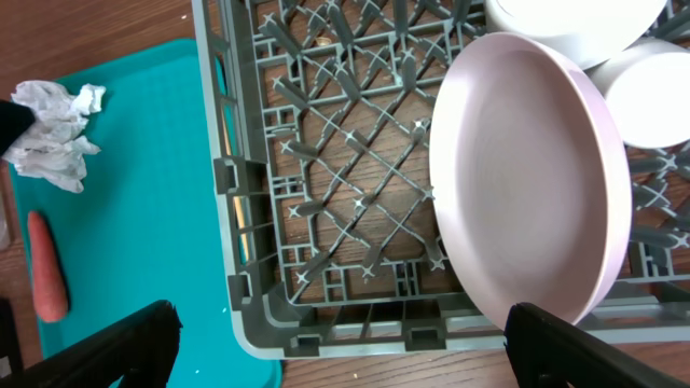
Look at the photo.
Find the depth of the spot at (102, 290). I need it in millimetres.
roughly 420 mm
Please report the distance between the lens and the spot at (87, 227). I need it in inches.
roughly 16.7 in
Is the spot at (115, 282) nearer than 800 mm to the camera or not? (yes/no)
yes
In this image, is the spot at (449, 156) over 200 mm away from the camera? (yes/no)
yes
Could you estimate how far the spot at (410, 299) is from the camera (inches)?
roughly 13.3 in
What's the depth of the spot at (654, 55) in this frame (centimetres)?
roughly 20.6 cm
